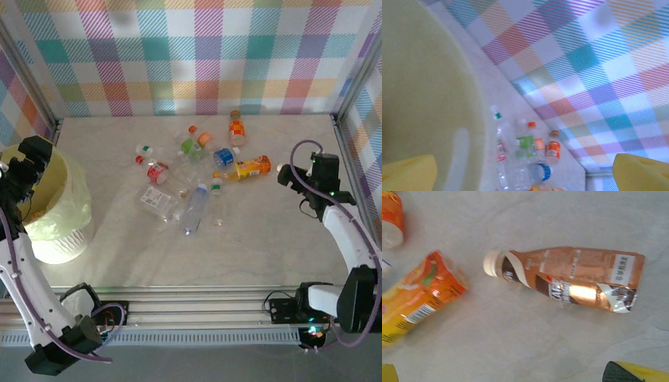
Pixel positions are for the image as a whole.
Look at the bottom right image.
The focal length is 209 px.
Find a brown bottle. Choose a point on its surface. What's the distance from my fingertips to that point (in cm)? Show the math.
Where the fingertips would meet: at (500, 373), depth ≈ 9.3 cm
Brown bottle: at (573, 279), depth ≈ 19.1 cm
Ahead = object depth - fingertip depth = 19.1 - 9.3 = 9.8 cm
Right of the fingertips ≈ 6.9 cm
Down from the fingertips ≈ -5.0 cm
Total distance = sqrt(ahead^2 + right^2 + down^2) = sqrt(9.8^2 + 6.9^2 + (-5.0)^2) = 13.0 cm
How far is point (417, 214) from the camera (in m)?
0.362
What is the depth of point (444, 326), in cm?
27.7
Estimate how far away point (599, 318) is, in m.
0.224
